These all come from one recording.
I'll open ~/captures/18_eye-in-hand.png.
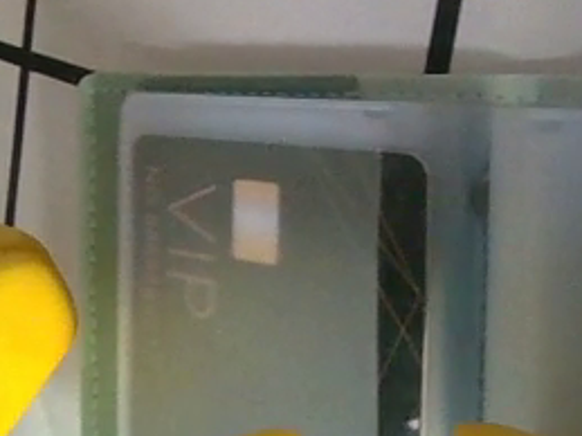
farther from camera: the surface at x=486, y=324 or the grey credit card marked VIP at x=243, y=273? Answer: The grey credit card marked VIP at x=243, y=273
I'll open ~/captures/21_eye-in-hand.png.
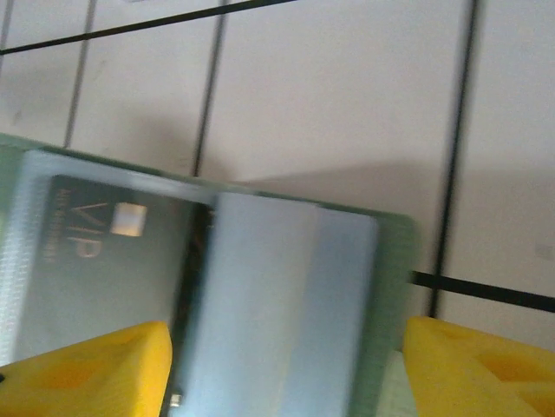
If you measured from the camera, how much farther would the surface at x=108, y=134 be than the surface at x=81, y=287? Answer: Around 6 cm
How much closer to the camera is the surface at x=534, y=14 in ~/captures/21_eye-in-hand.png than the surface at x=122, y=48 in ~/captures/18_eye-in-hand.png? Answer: 6 cm
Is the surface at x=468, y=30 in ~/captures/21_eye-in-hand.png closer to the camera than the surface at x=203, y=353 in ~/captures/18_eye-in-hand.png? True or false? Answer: True
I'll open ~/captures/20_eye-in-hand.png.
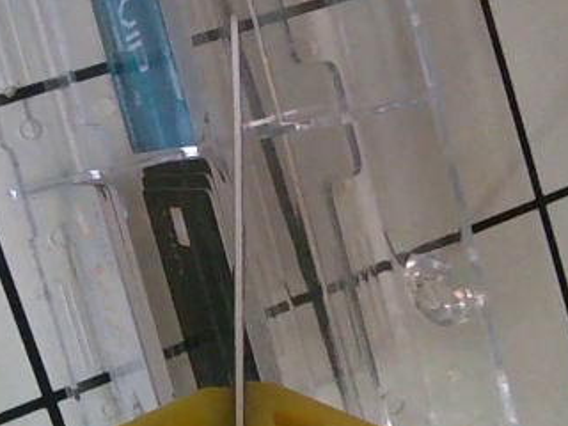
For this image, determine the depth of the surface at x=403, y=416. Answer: Around 28 cm
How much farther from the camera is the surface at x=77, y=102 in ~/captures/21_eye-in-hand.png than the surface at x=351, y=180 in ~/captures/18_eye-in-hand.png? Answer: 8 cm
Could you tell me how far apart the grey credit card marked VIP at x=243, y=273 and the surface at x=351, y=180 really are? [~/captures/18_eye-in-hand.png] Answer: Around 2 cm
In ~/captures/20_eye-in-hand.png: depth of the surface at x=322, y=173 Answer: Around 26 cm
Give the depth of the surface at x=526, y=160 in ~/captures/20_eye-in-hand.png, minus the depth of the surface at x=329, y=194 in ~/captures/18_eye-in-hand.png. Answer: 17 cm
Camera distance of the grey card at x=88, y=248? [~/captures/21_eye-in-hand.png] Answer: Around 12 cm
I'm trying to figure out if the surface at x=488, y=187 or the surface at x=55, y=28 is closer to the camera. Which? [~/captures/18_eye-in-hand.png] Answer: The surface at x=488, y=187
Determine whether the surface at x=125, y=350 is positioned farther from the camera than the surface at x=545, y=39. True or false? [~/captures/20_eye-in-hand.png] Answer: False
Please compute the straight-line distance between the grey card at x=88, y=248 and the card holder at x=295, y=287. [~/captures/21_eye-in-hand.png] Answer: Around 7 cm
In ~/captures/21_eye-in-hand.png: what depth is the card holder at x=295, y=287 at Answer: Around 11 cm
